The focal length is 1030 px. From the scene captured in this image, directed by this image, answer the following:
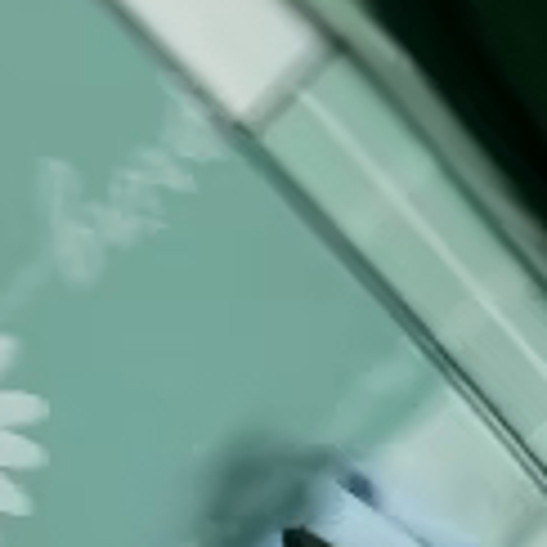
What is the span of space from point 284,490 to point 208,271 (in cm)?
9.5

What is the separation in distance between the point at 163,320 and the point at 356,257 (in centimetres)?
8.2

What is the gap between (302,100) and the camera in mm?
428

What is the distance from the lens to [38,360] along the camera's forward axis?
0.407 m

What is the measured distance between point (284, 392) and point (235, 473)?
0.127 ft

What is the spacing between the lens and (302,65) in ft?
1.407

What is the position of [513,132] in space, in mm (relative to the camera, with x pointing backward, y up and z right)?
(-428, 55, 93)

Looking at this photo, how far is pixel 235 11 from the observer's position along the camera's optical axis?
0.427m

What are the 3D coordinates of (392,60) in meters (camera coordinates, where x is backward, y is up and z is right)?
(-0.430, 0.085, 0.046)

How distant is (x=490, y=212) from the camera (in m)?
0.437

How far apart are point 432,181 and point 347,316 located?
64 mm

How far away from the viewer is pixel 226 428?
41.8cm

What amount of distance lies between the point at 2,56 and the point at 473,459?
9.92 inches

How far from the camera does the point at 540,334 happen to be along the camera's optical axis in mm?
439

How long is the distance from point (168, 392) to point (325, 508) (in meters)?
0.080

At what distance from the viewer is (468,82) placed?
0.426 m

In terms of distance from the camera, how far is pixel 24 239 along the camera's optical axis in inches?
16.09

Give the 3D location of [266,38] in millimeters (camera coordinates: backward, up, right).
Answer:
(-428, 95, -3)
